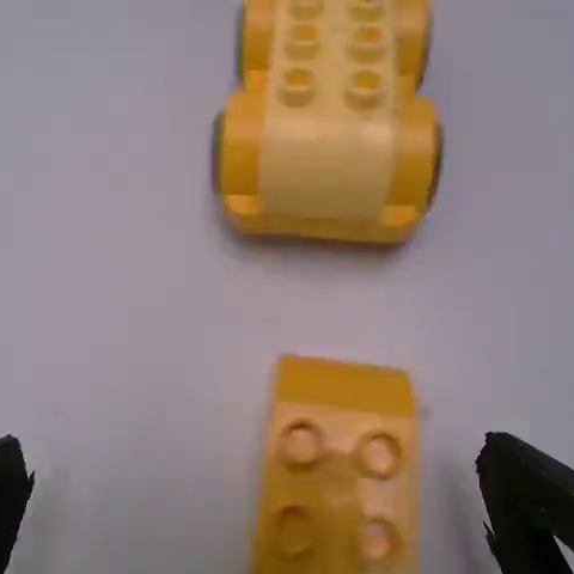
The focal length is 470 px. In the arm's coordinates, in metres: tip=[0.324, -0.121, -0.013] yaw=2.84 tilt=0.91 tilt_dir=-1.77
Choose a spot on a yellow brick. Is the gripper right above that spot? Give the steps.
Yellow brick: at (339, 480)
Going straight down, the gripper lands at: (256, 461)
Gap right in the picture ≈ 0.016 m
Gap up in the picture ≈ -0.004 m
Picture right, in the arm's axes = (cos(yaw), sin(yaw)) = (cos(2.84), sin(2.84)) = (-0.955, 0.297)
Picture up, in the arm's axes = (-sin(yaw), cos(yaw)) = (-0.297, -0.955)
Move = gap right × picture right + gap up × picture up = 0.016 × (-0.955, 0.297) + (-0.004) × (-0.297, -0.955) = (-0.014, 0.009) m
Target = tip + move = (0.324, -0.121) + (-0.014, 0.009) = (0.310, -0.112) m
Distance to move = √((-0.014)² + 0.009²) = 0.017 m
Lined up (within 0.02 m)? 0.017 < 0.02, so yes
